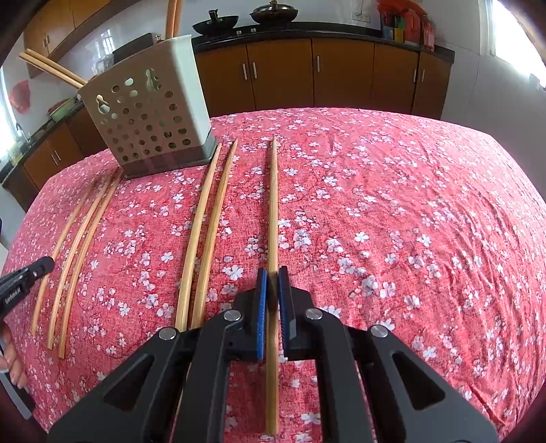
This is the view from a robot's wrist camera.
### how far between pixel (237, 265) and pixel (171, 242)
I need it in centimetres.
6.2

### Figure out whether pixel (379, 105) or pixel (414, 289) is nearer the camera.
pixel (414, 289)

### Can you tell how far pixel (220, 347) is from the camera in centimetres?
6.1

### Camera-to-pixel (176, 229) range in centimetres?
16.6

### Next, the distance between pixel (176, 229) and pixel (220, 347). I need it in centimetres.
12.9

